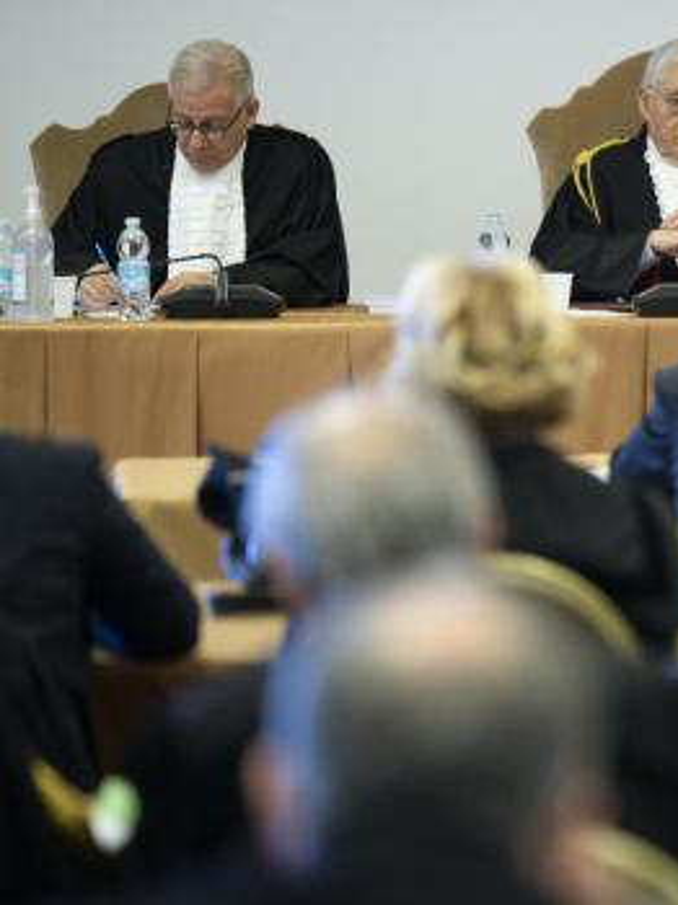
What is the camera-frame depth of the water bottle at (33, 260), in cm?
1168.7
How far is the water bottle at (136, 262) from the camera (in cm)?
1187.3
